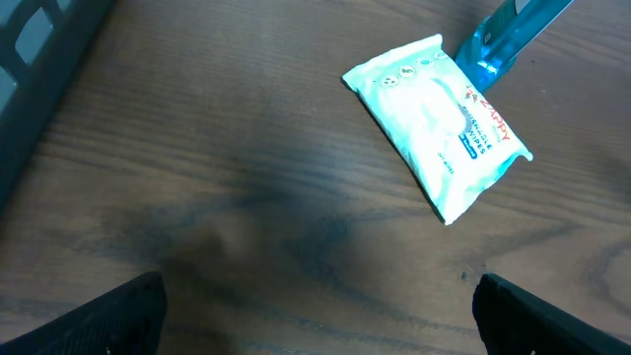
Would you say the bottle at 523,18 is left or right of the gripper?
right
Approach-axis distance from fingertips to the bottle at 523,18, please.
0.166 metres
